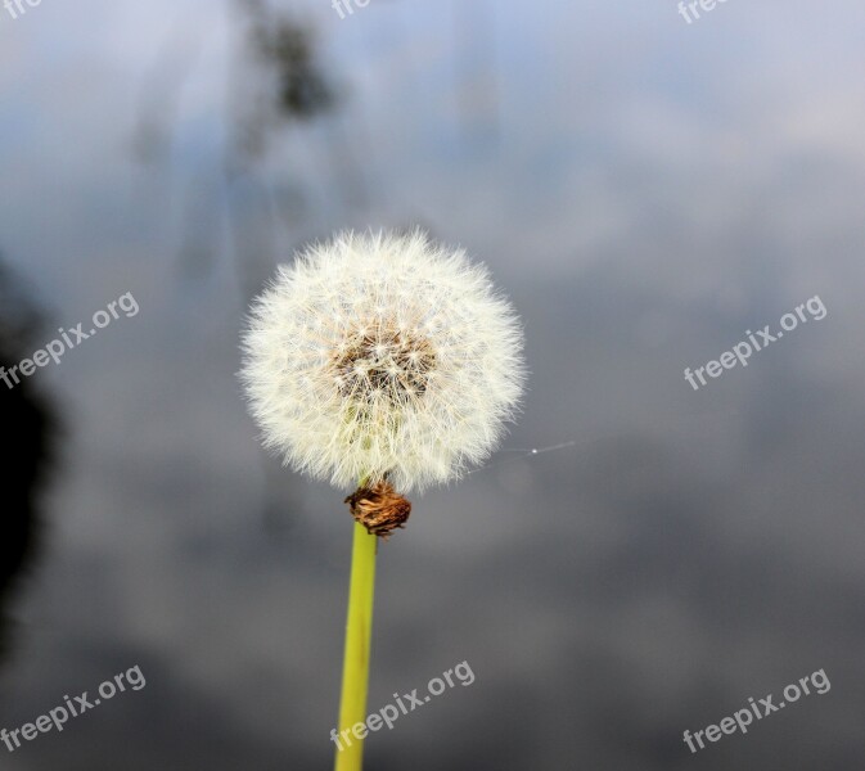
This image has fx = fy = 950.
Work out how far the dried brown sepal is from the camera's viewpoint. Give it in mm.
Approx. 139 millimeters.
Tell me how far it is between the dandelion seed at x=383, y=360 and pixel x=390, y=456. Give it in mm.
Approx. 15 millimeters.
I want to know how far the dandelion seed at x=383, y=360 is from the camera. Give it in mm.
Approx. 152 millimeters.
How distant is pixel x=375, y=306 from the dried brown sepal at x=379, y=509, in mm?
Approx. 36 millimeters.
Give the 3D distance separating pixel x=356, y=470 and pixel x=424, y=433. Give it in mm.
Approx. 13 millimeters.
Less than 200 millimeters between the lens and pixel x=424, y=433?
Yes.
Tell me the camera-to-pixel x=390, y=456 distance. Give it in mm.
Approx. 149 millimeters.
